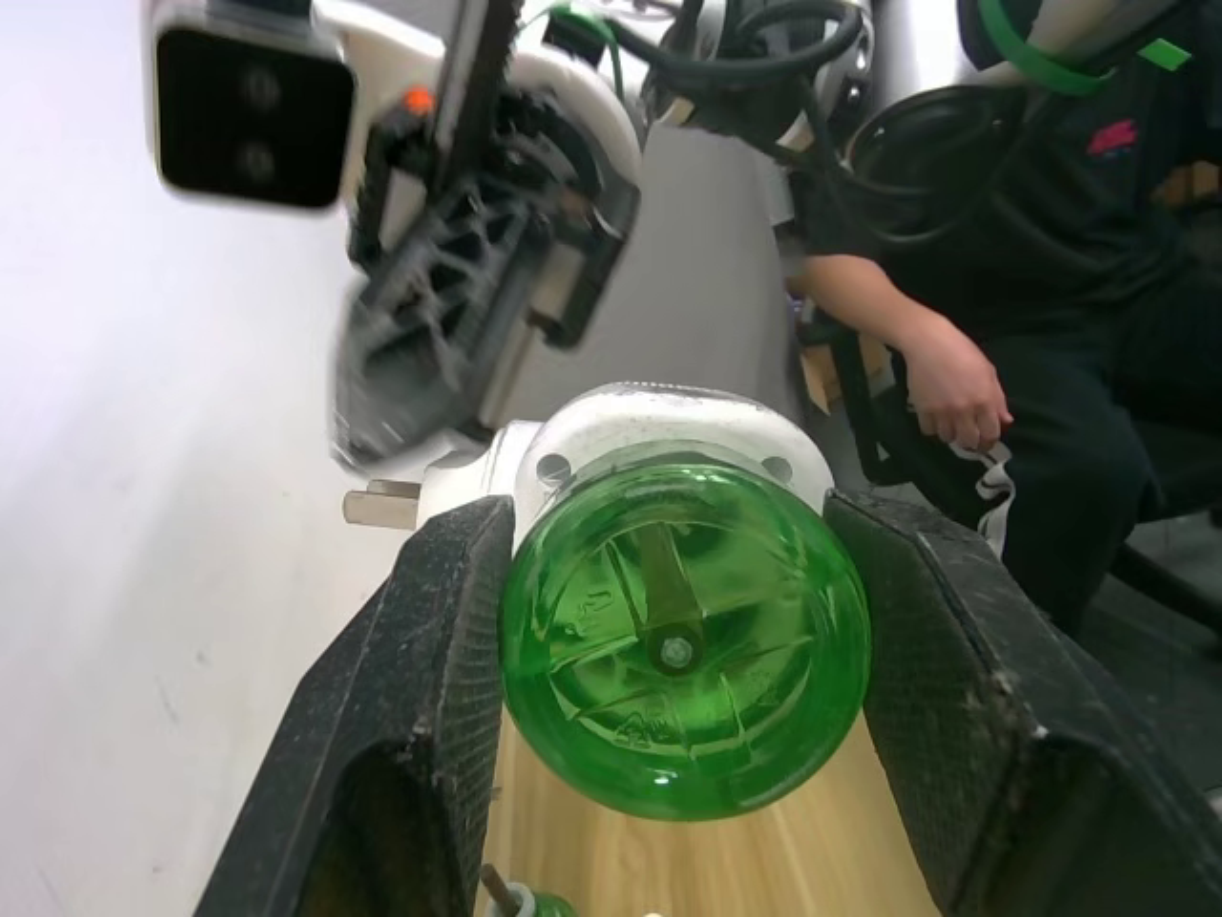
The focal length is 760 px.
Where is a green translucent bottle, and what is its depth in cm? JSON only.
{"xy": [684, 621], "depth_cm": 8.6}
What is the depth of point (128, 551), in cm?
28.4
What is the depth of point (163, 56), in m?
0.154
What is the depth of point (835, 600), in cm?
8.1
